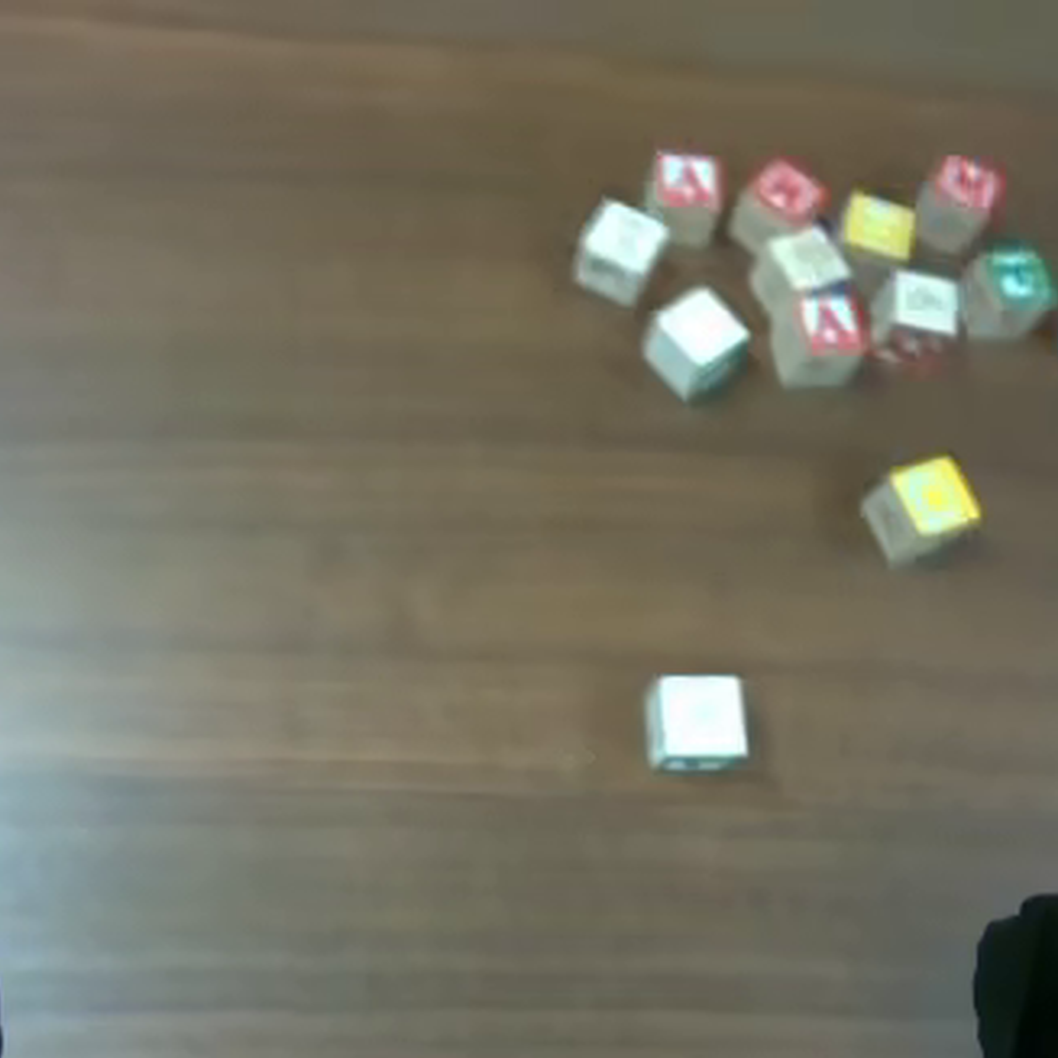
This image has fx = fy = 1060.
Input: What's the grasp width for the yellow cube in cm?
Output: Just about 4.2 cm.
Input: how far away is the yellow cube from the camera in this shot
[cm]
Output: That's 43.9 cm.
